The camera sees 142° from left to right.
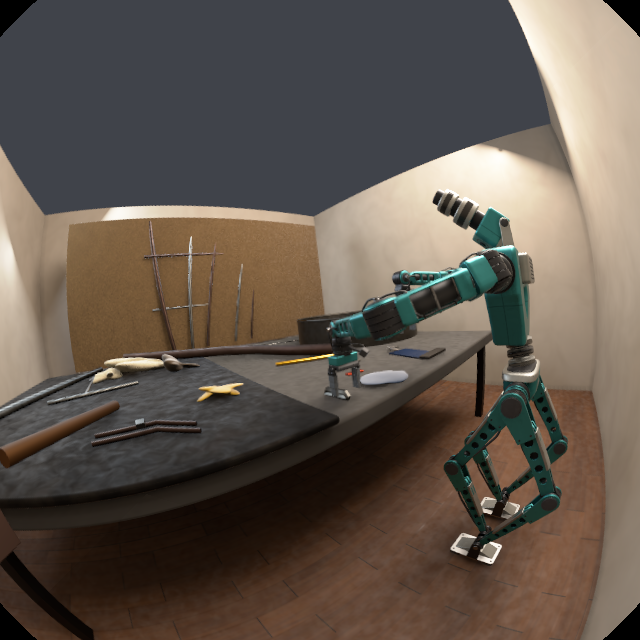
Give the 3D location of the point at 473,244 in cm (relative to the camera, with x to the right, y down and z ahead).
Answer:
(166.6, -81.9, 237.1)

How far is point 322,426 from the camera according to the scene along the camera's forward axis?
644mm

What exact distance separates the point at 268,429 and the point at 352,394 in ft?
1.26

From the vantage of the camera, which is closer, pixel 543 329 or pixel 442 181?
pixel 543 329

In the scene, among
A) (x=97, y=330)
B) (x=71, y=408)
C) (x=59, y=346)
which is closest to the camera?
(x=71, y=408)

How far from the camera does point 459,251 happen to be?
2.52 m

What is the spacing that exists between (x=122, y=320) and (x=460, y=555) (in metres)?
3.04

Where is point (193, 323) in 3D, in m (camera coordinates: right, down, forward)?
(-1.336, 0.037, 2.497)

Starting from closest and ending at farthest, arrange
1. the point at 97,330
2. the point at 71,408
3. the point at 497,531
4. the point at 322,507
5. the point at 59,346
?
the point at 497,531 → the point at 71,408 → the point at 322,507 → the point at 97,330 → the point at 59,346

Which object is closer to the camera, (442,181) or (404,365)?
(404,365)

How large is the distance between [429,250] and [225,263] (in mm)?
2389

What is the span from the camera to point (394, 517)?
968 millimetres

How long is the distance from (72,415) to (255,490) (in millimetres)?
1105

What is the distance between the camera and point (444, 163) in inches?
94.93

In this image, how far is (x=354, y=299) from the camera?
3.92m

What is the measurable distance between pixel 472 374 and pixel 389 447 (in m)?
1.56

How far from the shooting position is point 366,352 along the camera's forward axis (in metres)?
0.79

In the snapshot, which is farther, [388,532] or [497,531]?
[388,532]

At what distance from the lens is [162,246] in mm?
2279

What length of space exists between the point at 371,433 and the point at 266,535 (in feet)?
3.95

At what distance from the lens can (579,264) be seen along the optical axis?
148.0 centimetres

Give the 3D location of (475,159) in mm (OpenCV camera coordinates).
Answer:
(1728, -1783, 2104)

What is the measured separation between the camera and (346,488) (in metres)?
1.27
